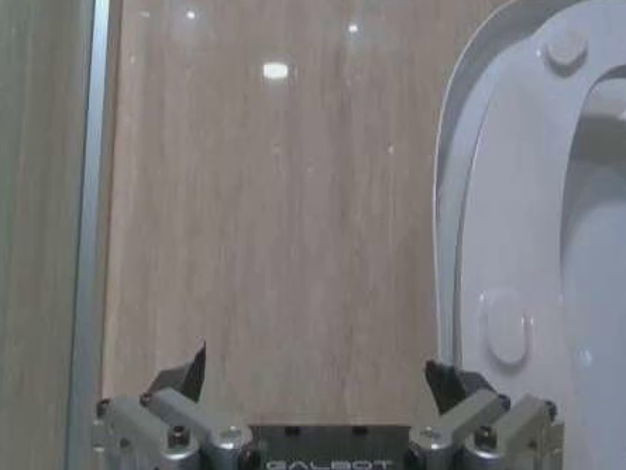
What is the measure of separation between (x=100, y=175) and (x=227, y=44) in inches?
8.29

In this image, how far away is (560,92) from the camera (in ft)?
1.325

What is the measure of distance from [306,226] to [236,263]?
3.76 inches

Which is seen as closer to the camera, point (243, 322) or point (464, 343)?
point (464, 343)

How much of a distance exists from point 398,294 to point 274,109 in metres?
0.242

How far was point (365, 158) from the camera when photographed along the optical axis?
1.971ft

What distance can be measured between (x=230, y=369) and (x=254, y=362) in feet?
0.097

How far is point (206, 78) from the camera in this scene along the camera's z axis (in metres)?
0.606

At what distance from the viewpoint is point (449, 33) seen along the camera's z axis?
2.089 ft

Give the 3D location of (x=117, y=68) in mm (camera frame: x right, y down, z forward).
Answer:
(-265, -168, 606)

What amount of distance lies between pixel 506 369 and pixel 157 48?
517mm

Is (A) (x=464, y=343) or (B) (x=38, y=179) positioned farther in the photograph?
(B) (x=38, y=179)

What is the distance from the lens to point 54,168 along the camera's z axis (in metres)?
0.605

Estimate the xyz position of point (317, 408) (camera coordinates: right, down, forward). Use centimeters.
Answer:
(0.4, 15.6, 54.7)

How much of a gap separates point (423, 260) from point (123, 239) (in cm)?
37.9

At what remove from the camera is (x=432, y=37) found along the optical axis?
634mm

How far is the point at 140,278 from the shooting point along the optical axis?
562mm

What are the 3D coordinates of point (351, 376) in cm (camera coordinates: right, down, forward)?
(4.6, 12.9, 55.6)

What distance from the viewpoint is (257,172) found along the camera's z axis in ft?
1.935

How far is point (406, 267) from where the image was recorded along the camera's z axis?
1.906 feet

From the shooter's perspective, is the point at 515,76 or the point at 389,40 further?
the point at 389,40
